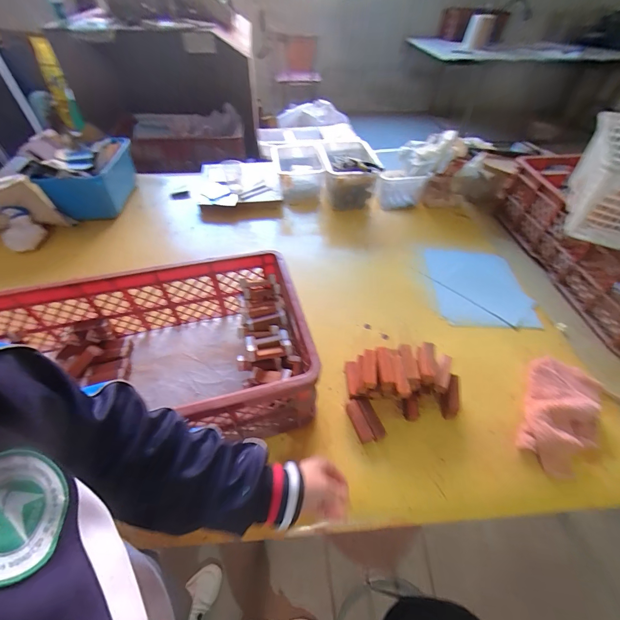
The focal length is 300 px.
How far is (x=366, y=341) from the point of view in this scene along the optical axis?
70.9cm

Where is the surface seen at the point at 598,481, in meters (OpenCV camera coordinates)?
(0.503, 0.298, 0.523)

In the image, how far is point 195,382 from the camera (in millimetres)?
611

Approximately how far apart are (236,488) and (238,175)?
3.311ft

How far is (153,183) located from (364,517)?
47.97 inches

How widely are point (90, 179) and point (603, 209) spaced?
1.30m

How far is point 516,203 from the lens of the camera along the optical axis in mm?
975

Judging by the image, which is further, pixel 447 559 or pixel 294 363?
pixel 447 559

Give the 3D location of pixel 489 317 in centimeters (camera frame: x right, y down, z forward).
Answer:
(45.4, 1.8, 75.6)

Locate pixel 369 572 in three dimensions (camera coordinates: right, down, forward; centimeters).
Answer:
(19.1, 84.0, 96.0)

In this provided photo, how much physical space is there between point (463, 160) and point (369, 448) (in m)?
0.97

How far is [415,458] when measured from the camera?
540 mm

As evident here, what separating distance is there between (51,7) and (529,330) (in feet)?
7.29

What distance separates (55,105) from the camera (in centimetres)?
193.4

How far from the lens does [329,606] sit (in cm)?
90.1

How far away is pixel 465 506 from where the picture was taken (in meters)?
0.50

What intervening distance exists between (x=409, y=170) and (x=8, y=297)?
114.4 centimetres

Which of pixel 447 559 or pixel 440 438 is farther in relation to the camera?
pixel 447 559

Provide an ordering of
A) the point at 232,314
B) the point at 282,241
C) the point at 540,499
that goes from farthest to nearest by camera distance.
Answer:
the point at 282,241, the point at 232,314, the point at 540,499

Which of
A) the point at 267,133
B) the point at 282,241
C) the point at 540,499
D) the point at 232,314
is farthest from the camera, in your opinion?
the point at 267,133

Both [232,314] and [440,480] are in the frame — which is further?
[232,314]

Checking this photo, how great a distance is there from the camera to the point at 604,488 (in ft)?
1.69

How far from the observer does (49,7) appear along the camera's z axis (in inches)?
51.27
